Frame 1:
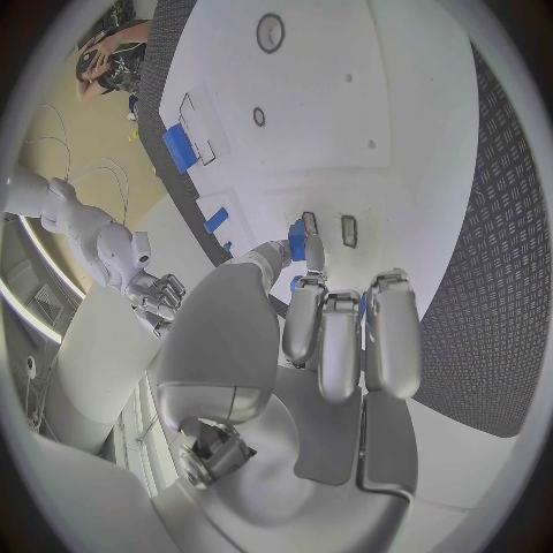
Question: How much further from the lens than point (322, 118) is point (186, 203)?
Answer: 34.0 cm.

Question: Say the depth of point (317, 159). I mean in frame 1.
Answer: 9.0 cm.

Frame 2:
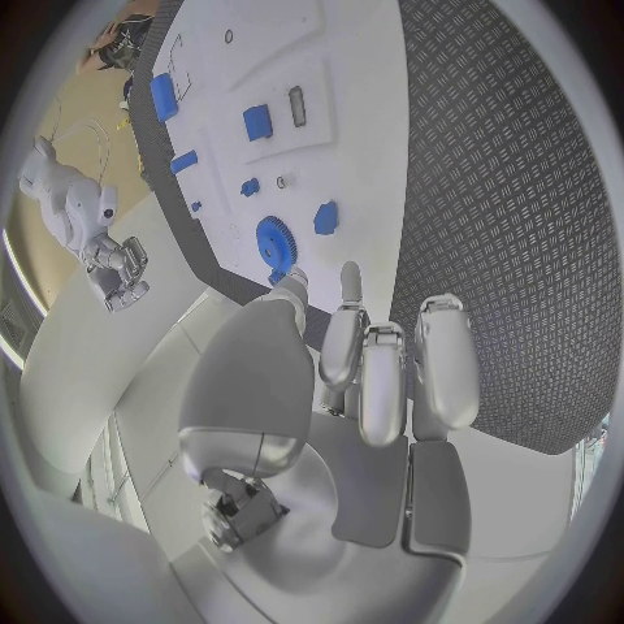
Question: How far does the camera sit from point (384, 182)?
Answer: 10.8 cm.

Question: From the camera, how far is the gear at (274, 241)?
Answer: 20.1 cm.

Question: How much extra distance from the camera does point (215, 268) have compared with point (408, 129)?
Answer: 35.5 cm.

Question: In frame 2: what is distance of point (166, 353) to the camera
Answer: 120.3 cm.

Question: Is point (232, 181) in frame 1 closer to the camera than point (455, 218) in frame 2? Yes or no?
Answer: No.

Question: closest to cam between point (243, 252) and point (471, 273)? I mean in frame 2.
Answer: Point (471, 273).

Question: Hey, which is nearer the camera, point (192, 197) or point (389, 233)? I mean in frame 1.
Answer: Point (389, 233).

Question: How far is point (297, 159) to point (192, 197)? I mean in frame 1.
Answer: 34.3 cm.

